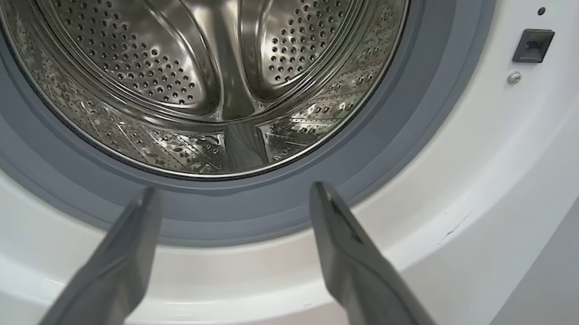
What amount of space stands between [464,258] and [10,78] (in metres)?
0.37

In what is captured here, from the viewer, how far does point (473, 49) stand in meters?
0.23

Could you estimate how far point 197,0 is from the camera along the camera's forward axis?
1.425ft

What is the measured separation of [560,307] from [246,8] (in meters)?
0.66

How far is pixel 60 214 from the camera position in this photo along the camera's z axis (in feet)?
0.77

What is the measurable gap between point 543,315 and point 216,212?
586mm

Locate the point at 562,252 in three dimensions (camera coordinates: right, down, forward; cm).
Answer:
(49.3, 16.1, 73.3)

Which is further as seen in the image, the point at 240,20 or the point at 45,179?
the point at 240,20

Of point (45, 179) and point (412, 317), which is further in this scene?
point (45, 179)

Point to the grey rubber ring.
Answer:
(445, 54)

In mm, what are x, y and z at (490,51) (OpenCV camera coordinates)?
(124, -69, 237)

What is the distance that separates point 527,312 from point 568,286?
114 millimetres

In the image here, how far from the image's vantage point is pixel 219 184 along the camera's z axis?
0.31 meters

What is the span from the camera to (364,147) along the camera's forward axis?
28.5 cm

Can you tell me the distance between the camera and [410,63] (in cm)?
25.5

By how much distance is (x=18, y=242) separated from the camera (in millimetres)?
240

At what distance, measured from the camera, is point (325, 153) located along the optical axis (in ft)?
1.02

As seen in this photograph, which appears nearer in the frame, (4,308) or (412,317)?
(412,317)
